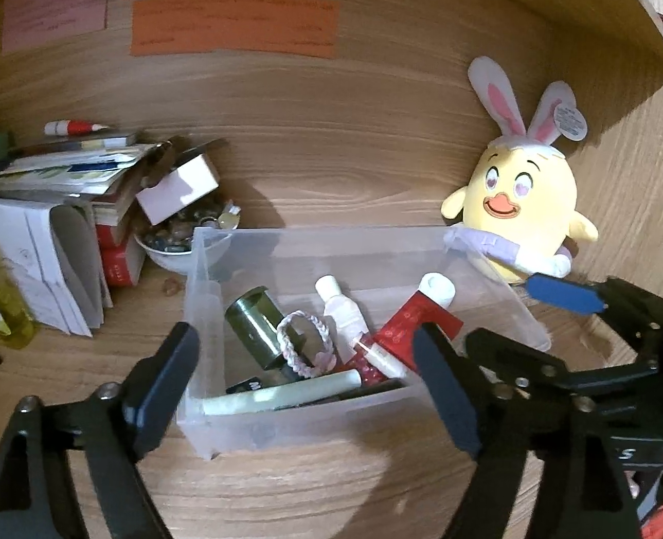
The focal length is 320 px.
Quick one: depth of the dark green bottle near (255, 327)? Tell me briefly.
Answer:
The dark green bottle near (255, 327) sits about 211mm away.
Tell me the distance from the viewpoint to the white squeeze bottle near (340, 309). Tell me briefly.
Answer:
278mm or so.
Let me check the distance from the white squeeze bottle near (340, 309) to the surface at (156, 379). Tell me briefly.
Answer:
It's about 212mm.
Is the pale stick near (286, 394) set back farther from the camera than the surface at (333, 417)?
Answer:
yep
